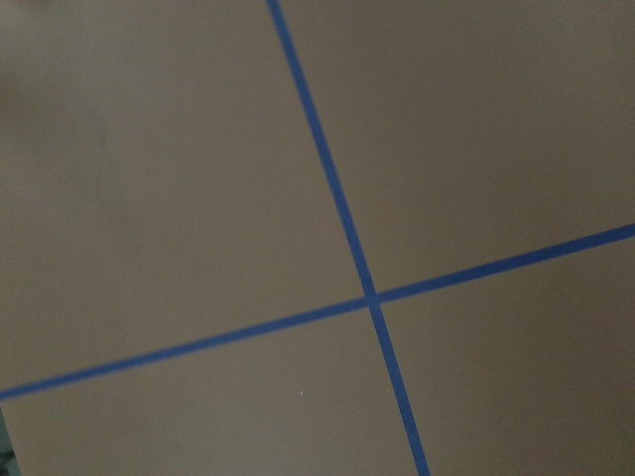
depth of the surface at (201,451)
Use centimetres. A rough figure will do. Roughly 44 cm.
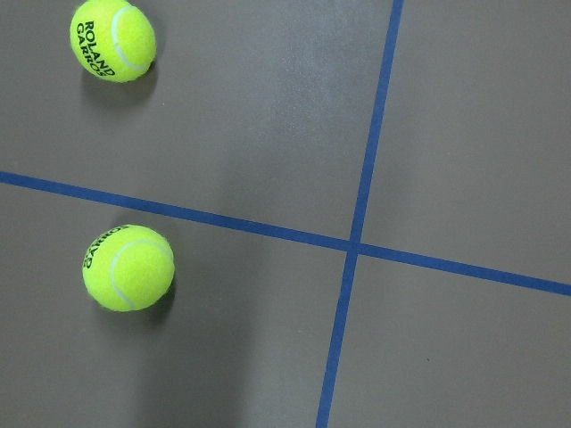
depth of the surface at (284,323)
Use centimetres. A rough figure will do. Roughly 36 cm.
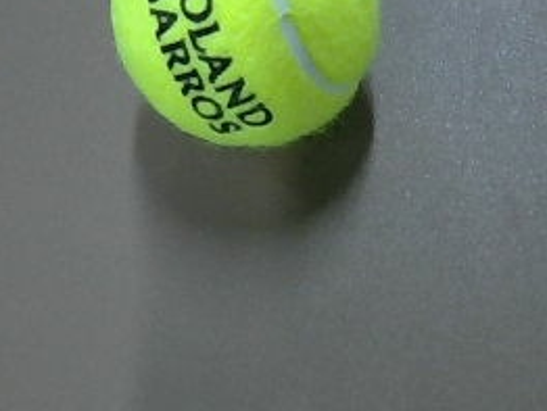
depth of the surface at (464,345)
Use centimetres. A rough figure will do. Roughly 26 cm.
